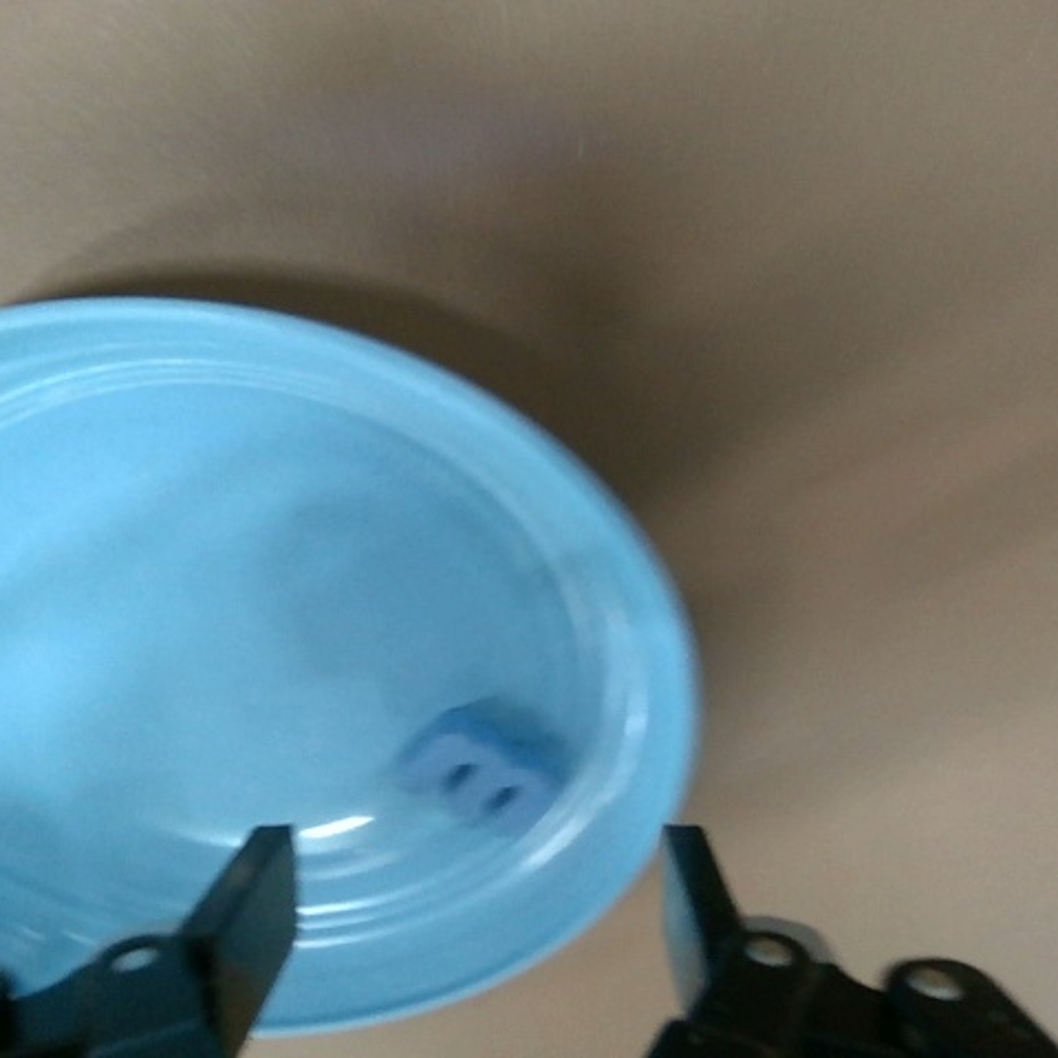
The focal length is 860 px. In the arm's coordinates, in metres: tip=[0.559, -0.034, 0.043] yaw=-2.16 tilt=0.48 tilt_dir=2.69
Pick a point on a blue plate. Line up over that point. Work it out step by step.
Blue plate: at (186, 574)
Spot straight below the gripper: (475, 709)
Offset right in the picture: about -0.056 m
Offset up in the picture: about 0.042 m
Picture right, in the arm's axes = (cos(yaw), sin(yaw)) = (cos(-2.16), sin(-2.16)) = (-0.556, -0.831)
Picture up, in the arm's axes = (-sin(yaw), cos(yaw)) = (0.831, -0.556)
Move = offset right * picture right + offset up * picture up = -0.056 * (-0.556, -0.831) + 0.042 * (0.831, -0.556) = (0.066, 0.023) m
Goal = tip + move = (0.559, -0.034) + (0.066, 0.023) = (0.625, -0.011) m
Length of the move = sqrt(0.066^2 + 0.023^2) = 0.070 m
Lined up before the move (within 0.02 m)? 0.070 >= 0.02, so no
